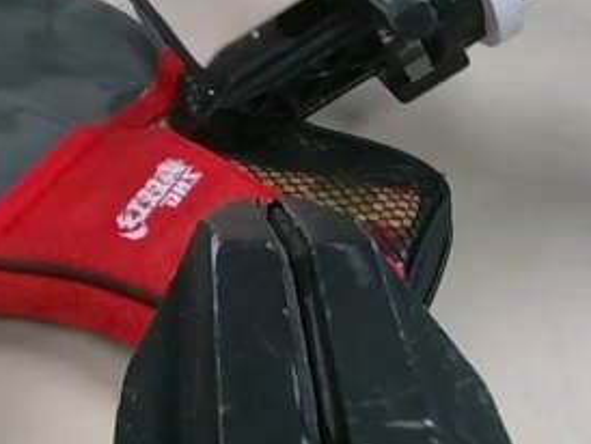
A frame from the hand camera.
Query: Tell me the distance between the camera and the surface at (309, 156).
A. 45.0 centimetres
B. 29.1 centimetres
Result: B. 29.1 centimetres
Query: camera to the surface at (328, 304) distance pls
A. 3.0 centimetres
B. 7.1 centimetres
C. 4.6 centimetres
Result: B. 7.1 centimetres
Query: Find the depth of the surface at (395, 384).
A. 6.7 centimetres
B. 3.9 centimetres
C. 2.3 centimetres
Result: A. 6.7 centimetres
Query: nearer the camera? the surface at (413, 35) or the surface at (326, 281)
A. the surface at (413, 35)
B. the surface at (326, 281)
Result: B. the surface at (326, 281)
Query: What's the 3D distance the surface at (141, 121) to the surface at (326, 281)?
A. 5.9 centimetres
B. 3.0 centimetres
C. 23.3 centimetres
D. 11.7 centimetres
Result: C. 23.3 centimetres
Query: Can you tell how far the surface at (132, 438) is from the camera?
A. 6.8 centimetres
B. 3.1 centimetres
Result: A. 6.8 centimetres
